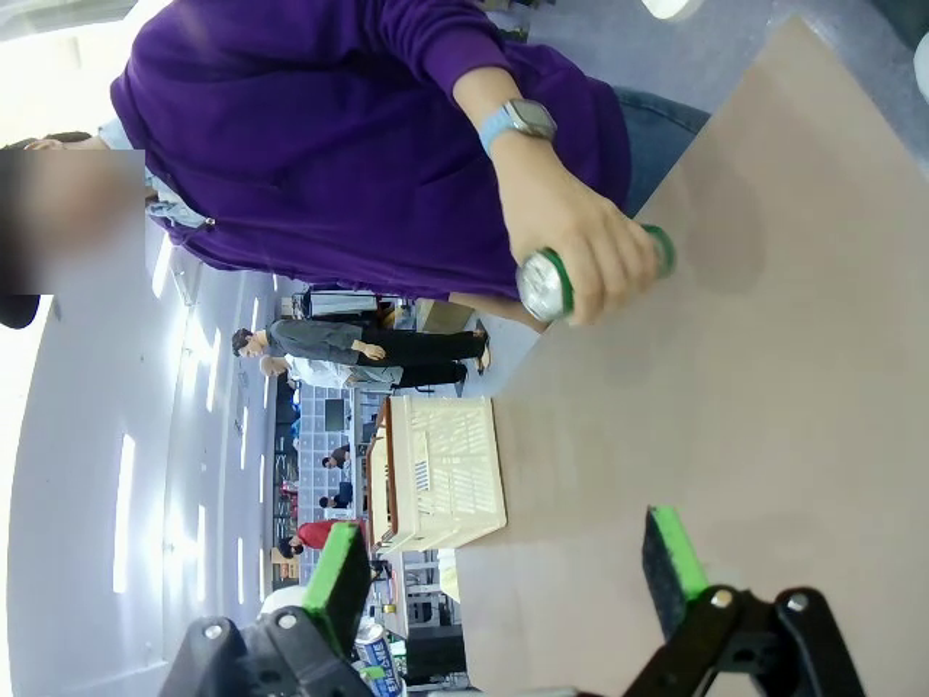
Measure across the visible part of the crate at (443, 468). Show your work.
Physical size ≈ 19.2 cm
Edge pixels: (387, 475), (498, 470)
Size in pixels = √((498 - 387)² + (475 - 470)²) = 111 px
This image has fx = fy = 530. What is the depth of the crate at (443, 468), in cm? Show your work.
Depth = focal length · physical size / size in pixels = 530 · 19.2 / 111 = 91.7 cm
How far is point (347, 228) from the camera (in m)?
0.591
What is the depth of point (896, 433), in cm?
24.4
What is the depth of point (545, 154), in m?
0.373
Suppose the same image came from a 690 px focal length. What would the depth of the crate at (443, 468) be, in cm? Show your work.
Depth = focal length · physical size / size in pixels = 690 · 19.2 / 111 = 119.4 cm
